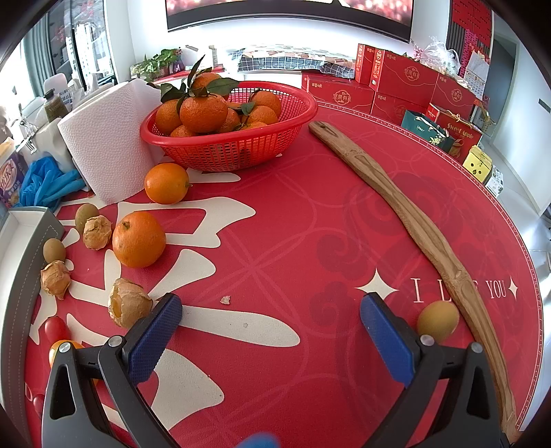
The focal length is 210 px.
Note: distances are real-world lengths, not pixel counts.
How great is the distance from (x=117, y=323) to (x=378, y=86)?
1384 mm

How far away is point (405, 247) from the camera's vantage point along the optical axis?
13.3 cm

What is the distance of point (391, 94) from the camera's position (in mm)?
886

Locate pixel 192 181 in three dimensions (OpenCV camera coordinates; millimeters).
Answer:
(-69, -48, 175)

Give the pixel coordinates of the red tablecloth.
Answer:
(293,224)

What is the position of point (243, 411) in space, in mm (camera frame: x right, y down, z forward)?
(-13, 88, 78)

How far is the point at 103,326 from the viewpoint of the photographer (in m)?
0.098

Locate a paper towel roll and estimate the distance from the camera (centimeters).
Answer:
[107, 145], 12.2 centimeters

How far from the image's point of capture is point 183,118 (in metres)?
0.144

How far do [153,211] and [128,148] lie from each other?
61mm

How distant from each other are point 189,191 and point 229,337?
0.398 ft

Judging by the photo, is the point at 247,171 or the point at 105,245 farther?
the point at 247,171

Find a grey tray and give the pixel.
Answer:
(21,248)

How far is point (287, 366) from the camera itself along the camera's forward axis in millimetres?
93

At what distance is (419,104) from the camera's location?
87.6 centimetres

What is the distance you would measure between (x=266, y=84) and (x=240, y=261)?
0.691 feet

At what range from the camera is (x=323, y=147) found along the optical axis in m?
0.206

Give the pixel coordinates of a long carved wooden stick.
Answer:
(410,224)

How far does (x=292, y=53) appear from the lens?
3.146 ft

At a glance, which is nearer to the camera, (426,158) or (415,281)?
(415,281)
